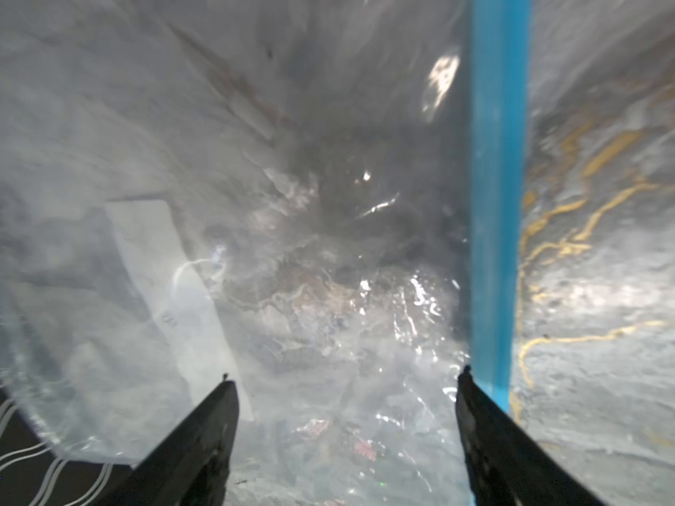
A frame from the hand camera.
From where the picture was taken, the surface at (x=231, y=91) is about 0.100 m away.
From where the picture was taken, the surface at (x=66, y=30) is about 0.115 m away.
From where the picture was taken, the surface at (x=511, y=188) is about 0.080 m away.
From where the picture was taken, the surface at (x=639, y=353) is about 0.087 m away.
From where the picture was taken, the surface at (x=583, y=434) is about 0.106 m away.
